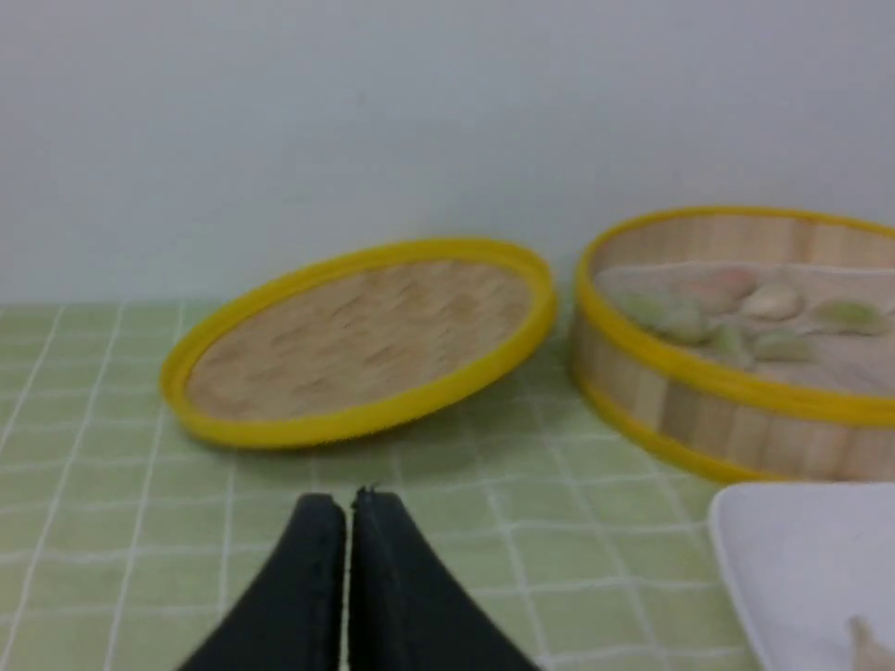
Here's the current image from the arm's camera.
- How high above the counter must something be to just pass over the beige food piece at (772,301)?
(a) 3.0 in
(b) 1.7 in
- (b) 1.7 in
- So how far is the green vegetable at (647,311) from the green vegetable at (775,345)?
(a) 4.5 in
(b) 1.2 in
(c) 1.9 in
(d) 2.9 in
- (d) 2.9 in
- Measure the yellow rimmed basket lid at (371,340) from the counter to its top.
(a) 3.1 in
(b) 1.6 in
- (a) 3.1 in
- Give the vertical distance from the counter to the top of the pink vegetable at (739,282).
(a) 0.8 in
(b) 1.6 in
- (b) 1.6 in
